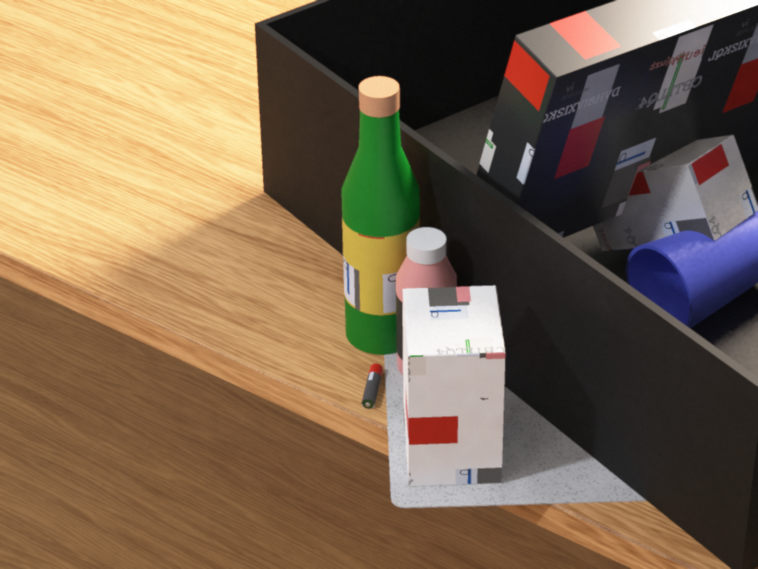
The range from the camera to the bottle @ x=377, y=219 is 1.7m.
From the camera's viewpoint, the farther of the box @ x=684, y=196 and the spot at x=266, y=17 is the spot at x=266, y=17.
The camera sees the spot at x=688, y=443 at a depth of 1.5m.
distance from the box @ x=684, y=196 to the battery @ x=371, y=386 is roughly 0.3m
From where the picture was taken, the spot at x=653, y=152 is about 1.8m away.
The z-distance from the camera to the battery @ x=371, y=386 is 1.7m.
The spot at x=531, y=305 lies at roughly 1.6m from the camera.
Comparing how far the spot at x=470, y=371 and the spot at x=619, y=249 are from the camera, the farther is the spot at x=619, y=249.
